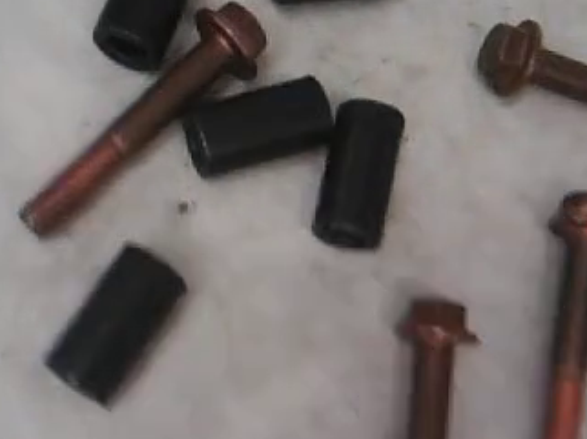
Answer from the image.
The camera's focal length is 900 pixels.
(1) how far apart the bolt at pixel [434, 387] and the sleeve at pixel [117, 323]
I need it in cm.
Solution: Roughly 7.7 cm.
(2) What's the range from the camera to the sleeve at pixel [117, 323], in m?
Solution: About 0.196 m from the camera.
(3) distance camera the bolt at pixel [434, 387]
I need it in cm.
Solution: Maybe 21.5 cm.
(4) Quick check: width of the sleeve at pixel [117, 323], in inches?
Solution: The sleeve at pixel [117, 323]: about 0.7 in.
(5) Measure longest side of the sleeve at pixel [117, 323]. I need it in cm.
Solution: Estimated 3.4 cm.
